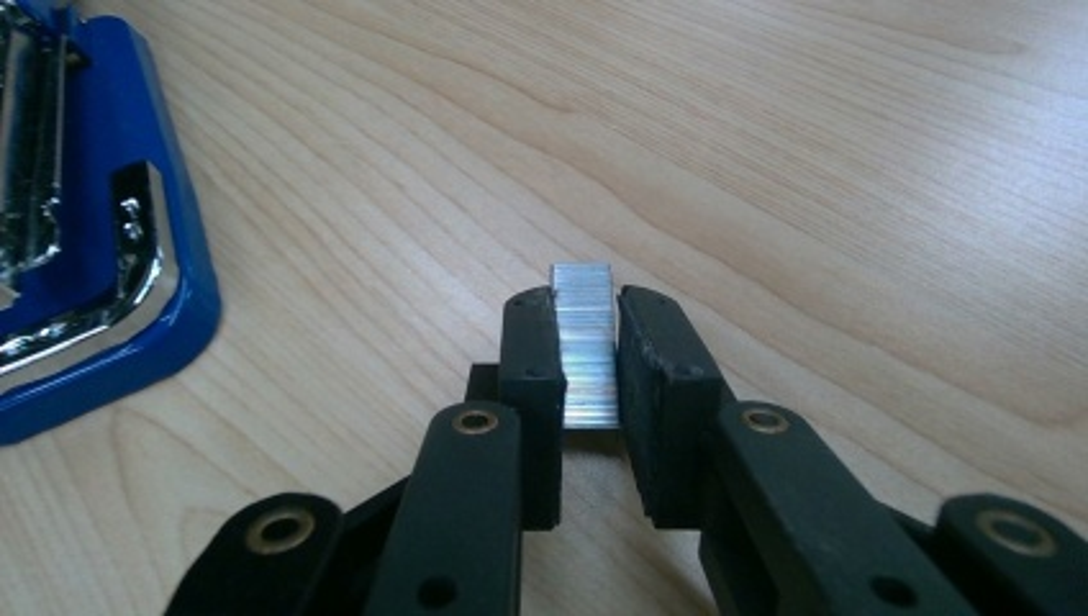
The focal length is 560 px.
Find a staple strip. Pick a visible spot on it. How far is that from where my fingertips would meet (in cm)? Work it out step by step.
Where the fingertips would meet: pixel (586, 350), depth ≈ 11.2 cm
Staple strip: pixel (588, 345), depth ≈ 9.5 cm
Ahead = object depth - fingertip depth = 9.5 - 11.2 = -1.7 cm
Right of the fingertips ≈ -0.1 cm
Down from the fingertips ≈ -0.2 cm
Total distance = √(ahead² + right² + down²) = √((-1.7)² + (-0.1)² + (-0.2)²) = 1.7 cm
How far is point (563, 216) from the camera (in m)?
0.134
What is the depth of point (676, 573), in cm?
9.3
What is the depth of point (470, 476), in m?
0.061
